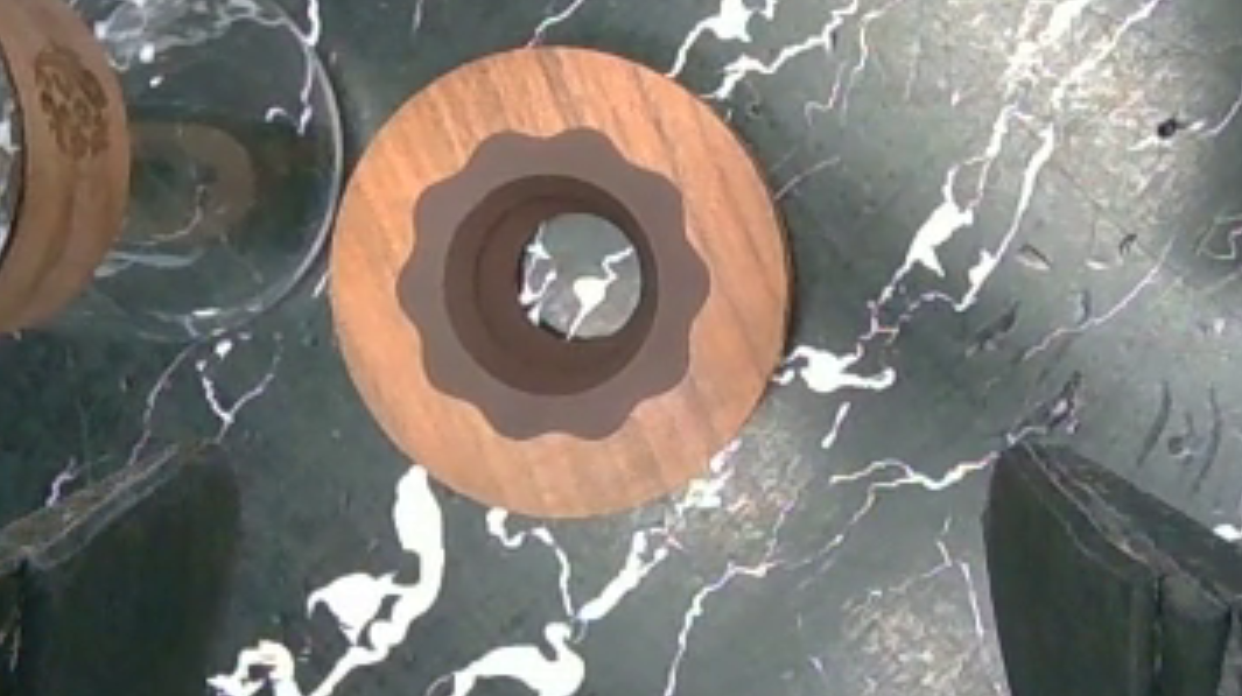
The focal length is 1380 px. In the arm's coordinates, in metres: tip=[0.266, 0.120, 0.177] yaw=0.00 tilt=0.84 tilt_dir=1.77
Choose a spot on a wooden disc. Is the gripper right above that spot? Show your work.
Wooden disc: pixel (537, 106)
Spot straight below the gripper: (767, 353)
Gap right in the picture ≈ -0.048 m
Gap up in the picture ≈ 0.050 m
Picture right, in the arm's axes = (cos(yaw), sin(yaw)) = (cos(0.00), sin(0.00)) = (1.000, 0.000)
Picture up, in the arm's axes = (-sin(yaw), cos(yaw)) = (0.000, 1.000)
Move = gap right × picture right + gap up × picture up = -0.048 × (1.000, 0.000) + 0.050 × (0.000, 1.000) = (-0.048, 0.050) m
Target = tip + move = (0.266, 0.120) + (-0.048, 0.050) = (0.218, 0.170) m
Distance to move = √((-0.048)² + 0.050²) = 0.069 m
Lined up (within 0.02 m)? 0.069 ≥ 0.02, so no
